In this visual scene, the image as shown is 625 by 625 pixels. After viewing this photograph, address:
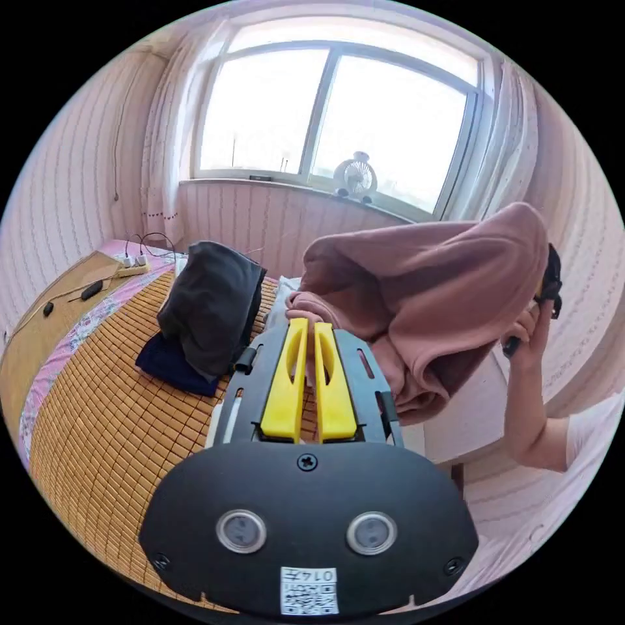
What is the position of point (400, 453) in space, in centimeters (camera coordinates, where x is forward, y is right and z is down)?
(4.6, 2.8, 4.4)

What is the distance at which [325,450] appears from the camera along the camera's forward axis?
4.9cm

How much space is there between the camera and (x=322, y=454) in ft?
0.156

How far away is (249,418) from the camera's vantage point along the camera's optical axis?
6.1 cm

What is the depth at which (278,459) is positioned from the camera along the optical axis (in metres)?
0.045

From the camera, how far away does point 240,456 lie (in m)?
0.045

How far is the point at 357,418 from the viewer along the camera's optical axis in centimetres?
6.4

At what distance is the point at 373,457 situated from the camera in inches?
1.81

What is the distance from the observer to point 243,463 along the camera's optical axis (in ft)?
0.141

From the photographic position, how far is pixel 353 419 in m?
0.064

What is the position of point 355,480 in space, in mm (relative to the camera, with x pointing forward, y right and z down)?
(40, 12, 47)

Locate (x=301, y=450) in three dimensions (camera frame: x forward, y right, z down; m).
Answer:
(0.049, -0.004, 0.041)
